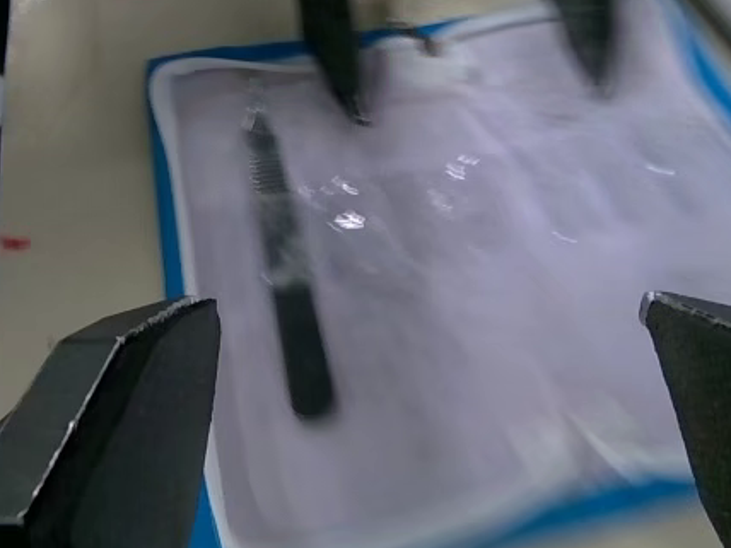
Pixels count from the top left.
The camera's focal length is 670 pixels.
Q1. i need the depth for point <651, 122>
A1. Around 22.5 centimetres

Q2. i need the depth for point <485, 57>
A2. Around 24.0 centimetres

Q3. i need the depth for point <313, 152>
A3. Around 21.1 centimetres

